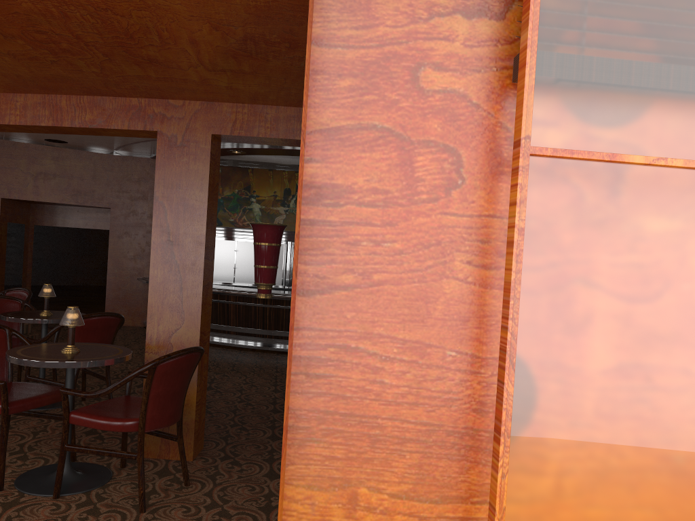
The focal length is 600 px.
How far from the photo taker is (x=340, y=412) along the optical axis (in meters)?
1.31

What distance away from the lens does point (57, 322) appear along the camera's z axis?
465cm

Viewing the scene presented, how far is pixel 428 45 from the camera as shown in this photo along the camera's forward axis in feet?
4.27

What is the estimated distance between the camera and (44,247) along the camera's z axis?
2269cm

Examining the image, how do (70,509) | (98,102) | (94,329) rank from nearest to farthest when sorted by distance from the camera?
(70,509), (98,102), (94,329)

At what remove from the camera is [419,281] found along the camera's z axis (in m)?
1.31

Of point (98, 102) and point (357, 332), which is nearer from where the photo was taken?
point (357, 332)

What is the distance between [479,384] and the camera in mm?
1327

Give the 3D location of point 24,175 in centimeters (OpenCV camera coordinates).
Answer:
(-625, -181, 1166)

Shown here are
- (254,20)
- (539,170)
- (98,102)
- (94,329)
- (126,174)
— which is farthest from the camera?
(126,174)

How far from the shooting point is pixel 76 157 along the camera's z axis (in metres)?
12.2

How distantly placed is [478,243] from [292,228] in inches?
475

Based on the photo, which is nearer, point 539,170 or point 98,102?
point 539,170

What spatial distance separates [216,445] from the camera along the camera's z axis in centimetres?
411

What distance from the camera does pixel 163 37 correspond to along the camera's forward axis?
2633 mm

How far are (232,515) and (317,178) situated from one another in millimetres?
2324

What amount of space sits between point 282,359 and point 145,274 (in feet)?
14.6

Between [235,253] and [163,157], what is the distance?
968 cm

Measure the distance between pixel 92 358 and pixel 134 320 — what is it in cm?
1000

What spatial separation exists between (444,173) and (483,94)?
191 millimetres

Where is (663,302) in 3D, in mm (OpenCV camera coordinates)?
(660, 71, 1257)

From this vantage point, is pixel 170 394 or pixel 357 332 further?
pixel 170 394

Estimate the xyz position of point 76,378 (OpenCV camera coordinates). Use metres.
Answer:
(-1.63, 0.66, 3.63)
